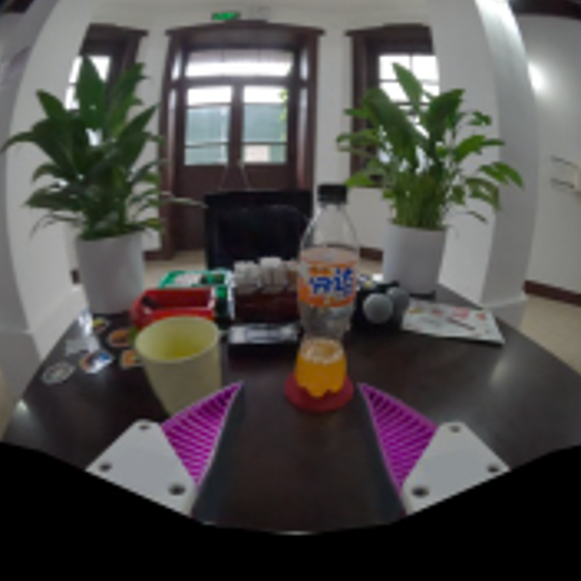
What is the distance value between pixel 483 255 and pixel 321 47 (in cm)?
319.9

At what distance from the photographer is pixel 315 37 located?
246.1 centimetres

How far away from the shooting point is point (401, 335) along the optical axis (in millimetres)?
483

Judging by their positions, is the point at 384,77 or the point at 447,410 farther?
the point at 384,77

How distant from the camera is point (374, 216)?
3.40 metres

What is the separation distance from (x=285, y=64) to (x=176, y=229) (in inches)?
105.04

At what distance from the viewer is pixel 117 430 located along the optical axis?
259 millimetres

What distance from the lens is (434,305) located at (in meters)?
0.58

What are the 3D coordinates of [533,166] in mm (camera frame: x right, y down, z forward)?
(1219, -598, 936)

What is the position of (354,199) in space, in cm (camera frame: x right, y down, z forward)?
(81.5, -114.6, 347.2)

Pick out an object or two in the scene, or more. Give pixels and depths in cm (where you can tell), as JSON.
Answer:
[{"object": "dark wooden door", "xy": [242, 120], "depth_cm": 315.5}, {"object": "small dark teapot", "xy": [381, 308], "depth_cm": 47.5}, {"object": "red container", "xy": [170, 308]}, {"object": "dark box", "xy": [262, 308], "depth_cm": 53.0}, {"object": "clear plastic bottle", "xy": [328, 262]}, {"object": "small orange cup", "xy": [321, 371], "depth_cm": 30.8}]

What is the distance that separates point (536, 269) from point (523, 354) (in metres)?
2.88

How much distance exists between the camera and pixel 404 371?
15.25 inches

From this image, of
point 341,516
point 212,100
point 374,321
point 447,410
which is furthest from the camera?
point 212,100

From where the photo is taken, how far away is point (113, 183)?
0.41 metres

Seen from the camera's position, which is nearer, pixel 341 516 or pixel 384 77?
pixel 341 516

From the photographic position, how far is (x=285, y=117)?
3.24 metres

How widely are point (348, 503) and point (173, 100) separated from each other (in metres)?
3.85
